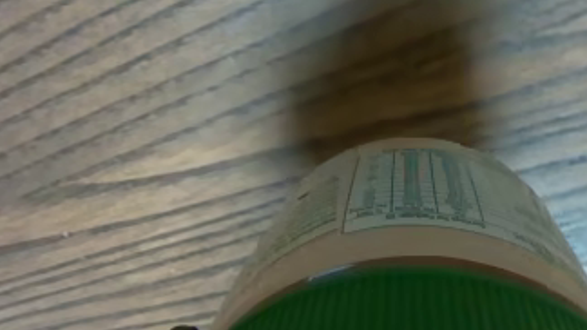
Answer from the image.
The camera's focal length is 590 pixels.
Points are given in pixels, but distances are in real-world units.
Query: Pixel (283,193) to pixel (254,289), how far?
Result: About 9.0 cm apart.
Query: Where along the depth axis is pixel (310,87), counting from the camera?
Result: Close to 16.0 cm.
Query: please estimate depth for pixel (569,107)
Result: 14.7 cm.
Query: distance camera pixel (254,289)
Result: Its depth is about 8.3 cm.
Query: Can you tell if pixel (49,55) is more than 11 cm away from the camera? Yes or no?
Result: yes
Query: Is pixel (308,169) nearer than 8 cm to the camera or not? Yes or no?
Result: no
